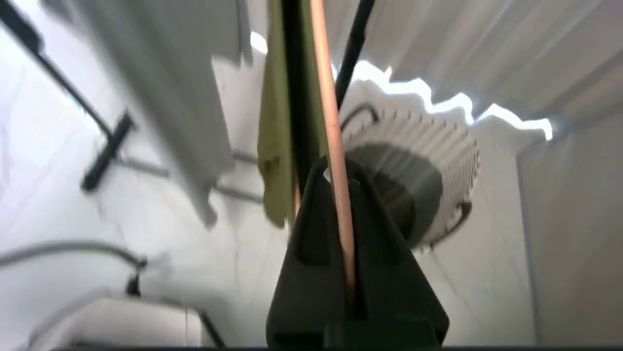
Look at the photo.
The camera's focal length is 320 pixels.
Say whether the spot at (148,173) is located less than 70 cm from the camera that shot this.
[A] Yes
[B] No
[B] No
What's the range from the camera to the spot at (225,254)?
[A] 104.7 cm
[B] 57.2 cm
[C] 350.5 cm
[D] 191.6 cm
[A] 104.7 cm
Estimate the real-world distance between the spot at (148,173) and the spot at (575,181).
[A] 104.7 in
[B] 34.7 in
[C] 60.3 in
[C] 60.3 in
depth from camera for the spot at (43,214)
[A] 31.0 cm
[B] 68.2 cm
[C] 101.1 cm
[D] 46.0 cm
[C] 101.1 cm
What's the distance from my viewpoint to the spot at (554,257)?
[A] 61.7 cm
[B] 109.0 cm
[B] 109.0 cm
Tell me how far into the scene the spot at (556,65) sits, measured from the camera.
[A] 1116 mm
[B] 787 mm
[A] 1116 mm
